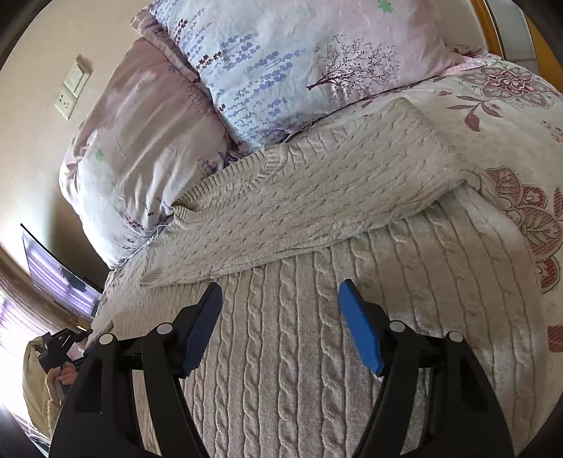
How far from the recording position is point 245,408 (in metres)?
0.102

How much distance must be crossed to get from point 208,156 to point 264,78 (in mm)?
148

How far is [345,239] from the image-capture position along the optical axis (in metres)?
0.146

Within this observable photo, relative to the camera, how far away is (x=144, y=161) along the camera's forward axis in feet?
0.996

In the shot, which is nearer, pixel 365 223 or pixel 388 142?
pixel 365 223

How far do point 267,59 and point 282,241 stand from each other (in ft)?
0.790

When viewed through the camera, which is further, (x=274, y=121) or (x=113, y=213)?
(x=113, y=213)

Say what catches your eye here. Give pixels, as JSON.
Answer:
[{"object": "cable-knit sweater", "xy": [299, 317]}]

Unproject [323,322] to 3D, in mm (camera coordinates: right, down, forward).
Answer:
(25, 55, 117)

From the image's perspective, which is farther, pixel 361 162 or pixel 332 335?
pixel 361 162

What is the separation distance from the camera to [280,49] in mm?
212

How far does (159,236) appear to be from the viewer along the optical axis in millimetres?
379

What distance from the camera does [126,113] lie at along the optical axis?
0.261 meters

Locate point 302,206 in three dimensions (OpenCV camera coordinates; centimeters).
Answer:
(1.9, -2.0, 19.2)

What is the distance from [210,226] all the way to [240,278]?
0.118 m

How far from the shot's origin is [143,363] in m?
0.052

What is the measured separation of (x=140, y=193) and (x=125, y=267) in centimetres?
26.5

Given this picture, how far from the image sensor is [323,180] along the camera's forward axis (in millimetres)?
197
